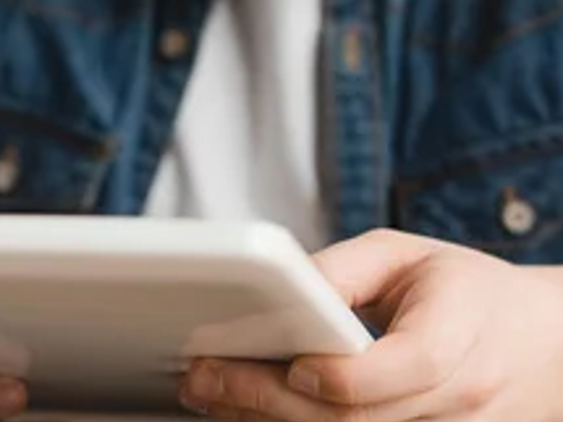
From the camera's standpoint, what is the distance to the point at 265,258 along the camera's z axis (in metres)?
0.44

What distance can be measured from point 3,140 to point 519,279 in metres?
0.47

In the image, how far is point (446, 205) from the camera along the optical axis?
980 mm

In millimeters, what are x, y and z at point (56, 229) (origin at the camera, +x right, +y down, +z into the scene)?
(-58, 5, 446)

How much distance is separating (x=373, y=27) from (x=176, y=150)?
140 mm

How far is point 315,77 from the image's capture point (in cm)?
104

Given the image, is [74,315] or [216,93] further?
[216,93]

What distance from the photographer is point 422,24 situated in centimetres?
100

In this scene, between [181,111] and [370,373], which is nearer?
[370,373]

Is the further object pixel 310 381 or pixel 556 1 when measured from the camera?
pixel 556 1

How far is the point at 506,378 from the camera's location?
63cm

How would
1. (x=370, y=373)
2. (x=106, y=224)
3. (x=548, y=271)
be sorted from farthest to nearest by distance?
1. (x=548, y=271)
2. (x=370, y=373)
3. (x=106, y=224)

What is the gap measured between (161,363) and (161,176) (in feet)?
1.51

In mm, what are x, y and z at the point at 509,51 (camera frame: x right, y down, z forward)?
(127, -89, 976)

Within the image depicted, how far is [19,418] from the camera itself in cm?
76

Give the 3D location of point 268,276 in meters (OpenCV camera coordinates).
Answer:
(0.00, 0.02, 0.46)

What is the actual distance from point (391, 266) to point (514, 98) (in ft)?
1.26

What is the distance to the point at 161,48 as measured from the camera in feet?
3.38

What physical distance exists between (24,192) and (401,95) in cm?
23

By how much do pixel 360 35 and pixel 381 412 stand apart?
0.45 metres

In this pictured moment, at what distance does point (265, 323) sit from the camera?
521 mm

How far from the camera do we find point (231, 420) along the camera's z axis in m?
0.61

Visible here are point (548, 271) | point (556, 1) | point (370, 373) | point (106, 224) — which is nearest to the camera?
point (106, 224)
